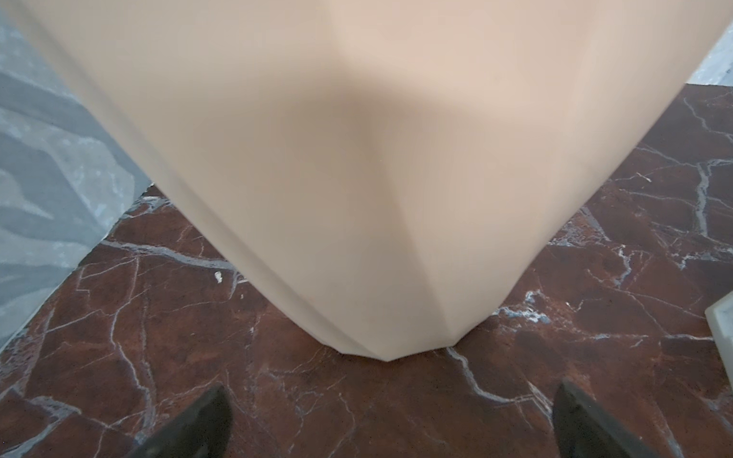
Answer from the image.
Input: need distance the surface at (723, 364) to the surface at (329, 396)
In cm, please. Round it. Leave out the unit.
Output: 20
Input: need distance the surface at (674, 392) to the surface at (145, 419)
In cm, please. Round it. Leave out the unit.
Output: 26
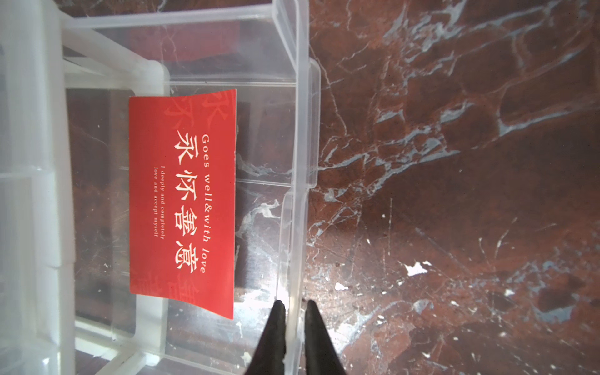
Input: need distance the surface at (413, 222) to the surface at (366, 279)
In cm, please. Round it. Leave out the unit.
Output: 5
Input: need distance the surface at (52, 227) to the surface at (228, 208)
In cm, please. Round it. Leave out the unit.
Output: 8
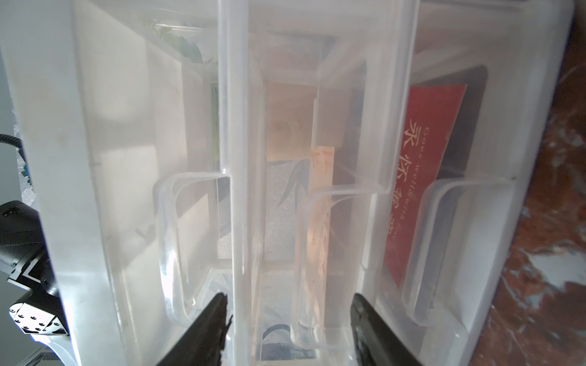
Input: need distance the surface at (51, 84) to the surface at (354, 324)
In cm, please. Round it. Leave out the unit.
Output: 16
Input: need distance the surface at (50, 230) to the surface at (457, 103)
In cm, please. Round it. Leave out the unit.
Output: 23
